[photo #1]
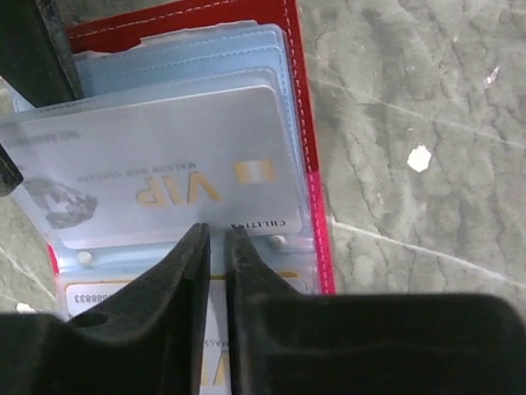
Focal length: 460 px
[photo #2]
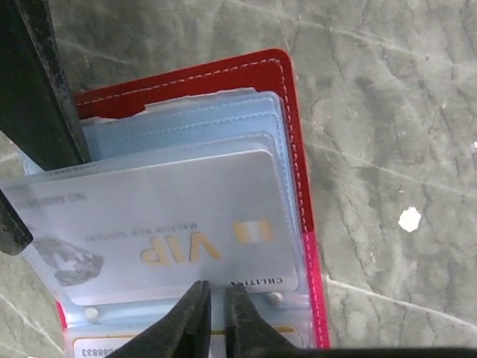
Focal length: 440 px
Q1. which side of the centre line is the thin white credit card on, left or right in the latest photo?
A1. left

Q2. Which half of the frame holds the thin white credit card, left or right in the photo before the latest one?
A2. left

